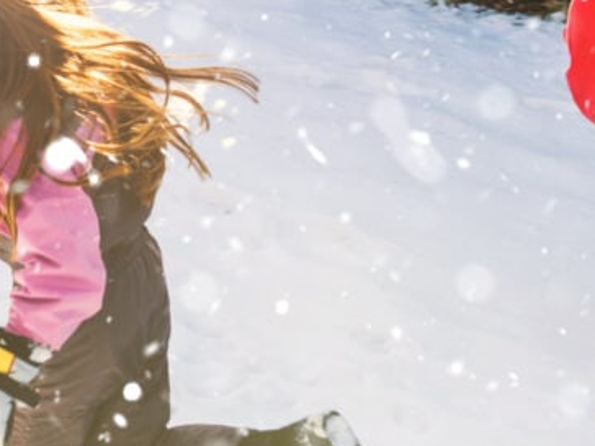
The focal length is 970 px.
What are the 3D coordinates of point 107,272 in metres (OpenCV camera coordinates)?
(-0.41, 0.11, 2.09)

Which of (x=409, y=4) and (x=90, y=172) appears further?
(x=409, y=4)

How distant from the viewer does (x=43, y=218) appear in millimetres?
1852

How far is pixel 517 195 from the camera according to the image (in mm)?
3841

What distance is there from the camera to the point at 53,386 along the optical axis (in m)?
2.02

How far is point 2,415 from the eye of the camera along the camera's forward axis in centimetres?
192

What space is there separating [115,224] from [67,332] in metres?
0.25

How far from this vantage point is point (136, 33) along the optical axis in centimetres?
465

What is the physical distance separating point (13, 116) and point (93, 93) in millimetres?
172

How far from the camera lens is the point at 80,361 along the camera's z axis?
2.04 meters

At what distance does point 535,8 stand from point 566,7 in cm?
15

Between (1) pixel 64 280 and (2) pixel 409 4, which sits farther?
(2) pixel 409 4

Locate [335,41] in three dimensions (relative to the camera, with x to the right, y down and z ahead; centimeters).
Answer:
(19, -89, 477)

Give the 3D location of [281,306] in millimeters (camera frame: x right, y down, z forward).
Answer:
(-54, 271, 3202)

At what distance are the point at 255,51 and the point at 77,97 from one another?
110 inches

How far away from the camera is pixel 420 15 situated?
5.07 m

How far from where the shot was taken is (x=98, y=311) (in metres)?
2.02

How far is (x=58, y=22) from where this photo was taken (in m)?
1.86

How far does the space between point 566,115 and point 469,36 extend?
0.78m

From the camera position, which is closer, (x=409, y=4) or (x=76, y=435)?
(x=76, y=435)

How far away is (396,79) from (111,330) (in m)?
2.72
